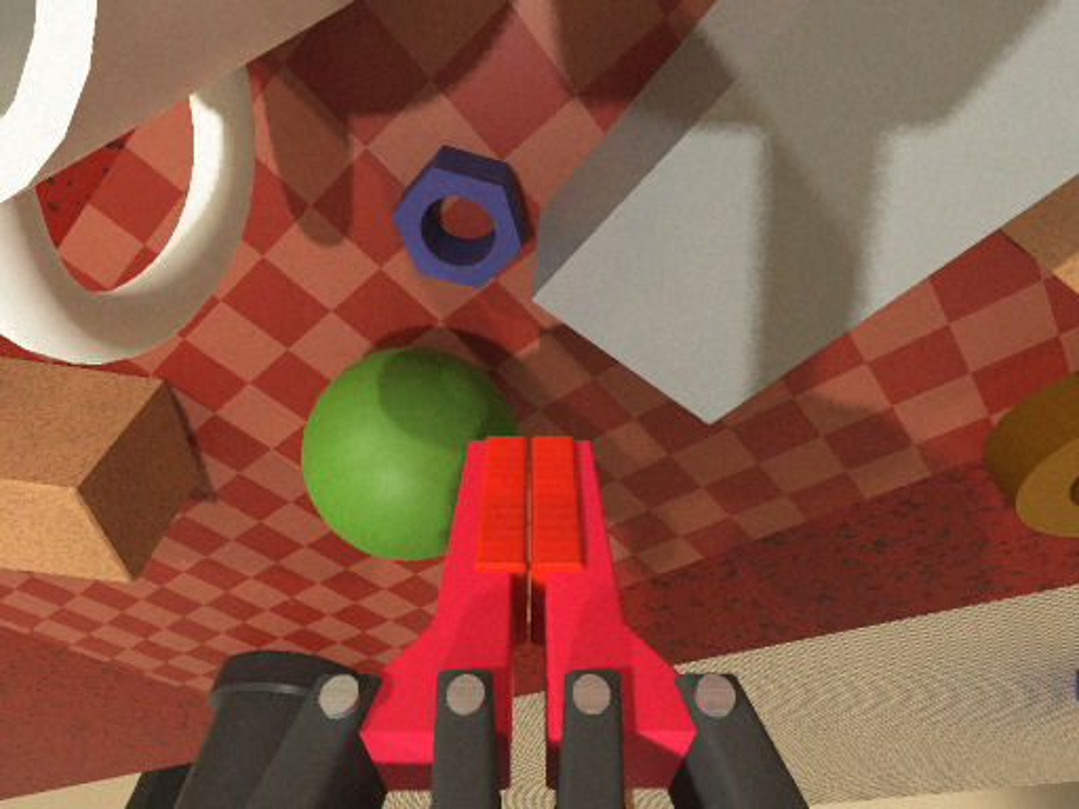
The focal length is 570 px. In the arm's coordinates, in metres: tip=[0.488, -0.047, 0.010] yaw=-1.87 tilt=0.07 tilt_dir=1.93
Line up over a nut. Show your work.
Nut: pixel (454, 249)
Where the gripper would land: (542, 312)
Gap right in the image ~ -0.021 m
Gap up in the image ~ 0.021 m
Image right, in the arm's axes = (cos(yaw), sin(yaw)) = (cos(-1.87), sin(-1.87)) = (-0.295, -0.956)
Image up, in the arm's axes = (-sin(yaw), cos(yaw)) = (0.956, -0.295)
Move = gap right * image right + gap up * image up = -0.021 * (-0.295, -0.956) + 0.021 * (0.956, -0.295) = (0.026, 0.014) m
Goal = tip + move = (0.488, -0.047) + (0.026, 0.014) = (0.514, -0.033) m
Length of the move = sqrt(0.026**2 + 0.014**2) = 0.030 m
Already lined up (within 0.02 m)? 0.030 >= 0.02, so no
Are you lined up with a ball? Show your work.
Ball: pixel (399, 447)
Where the gripper would land: (542, 312)
Gap right in the image ~ -0.030 m
Gap up in the image ~ -0.006 m
Image right, in the arm's axes = (cos(yaw), sin(yaw)) = (cos(-1.87), sin(-1.87)) = (-0.295, -0.956)
Image up, in the arm's axes = (-sin(yaw), cos(yaw)) = (0.956, -0.295)
Move = gap right * image right + gap up * image up = -0.030 * (-0.295, -0.956) + (-0.006) * (0.956, -0.295) = (0.003, 0.030) m
Goal = tip + move = (0.488, -0.047) + (0.003, 0.030) = (0.491, -0.017) m
Length of the move = sqrt(0.003**2 + 0.030**2) = 0.030 m
Lined up (within 0.02 m)? 0.030 >= 0.02, so no
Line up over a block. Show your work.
Block: pixel (803, 180)
Where the gripper would land: (542, 312)
Gap right in the image ~ 0.044 m
Gap up in the image ~ 0.052 m
Image right, in the arm's axes = (cos(yaw), sin(yaw)) = (cos(-1.87), sin(-1.87)) = (-0.295, -0.956)
Image up, in the arm's axes = (-sin(yaw), cos(yaw)) = (0.956, -0.295)
Move = gap right * image right + gap up * image up = 0.044 * (-0.295, -0.956) + 0.052 * (0.956, -0.295) = (0.037, -0.057) m
Goal = tip + move = (0.488, -0.047) + (0.037, -0.057) = (0.525, -0.104) m
Length of the move = sqrt(0.037**2 + (-0.057)**2) = 0.068 m
Already lined up (within 0.02 m)? 0.068 >= 0.02, so no
